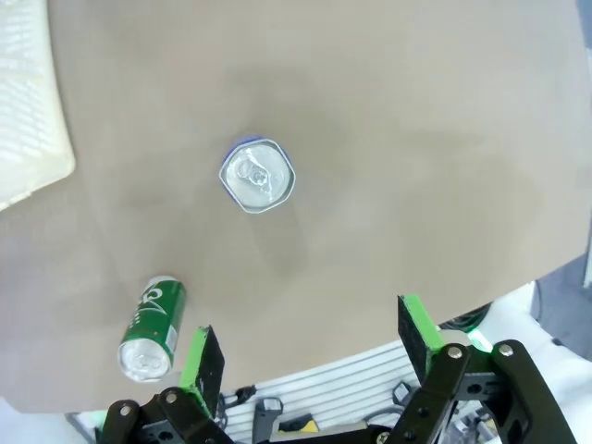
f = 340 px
How far into the scene is the point at (x=548, y=376), counting from the camera (cm)? No need to be exact. Use a full sentence.
From the lens, the point at (x=548, y=376) is about 45cm away.
Camera-to-point at (x=162, y=40) range (cm)? No need to be exact. Use a full sentence.
From the viewpoint of this photo, the point at (x=162, y=40) is 29cm away.
i need the depth for the point at (x=174, y=303)
Report lengths in cm. No need to be exact. Use a full sentence.
Along the camera's viewing axis, the point at (x=174, y=303) is 33cm out.
the point at (x=27, y=115) further than 10cm from cam
Yes or no?
Yes.
Tell me which of the point at (x=323, y=271) and the point at (x=120, y=72) is more distant from the lens. Use a full sentence.
From the camera's viewpoint, the farther of the point at (x=323, y=271) and the point at (x=120, y=72) is the point at (x=323, y=271).
Is distance camera to the point at (x=172, y=42) smaller than 48cm? Yes or no?
Yes.
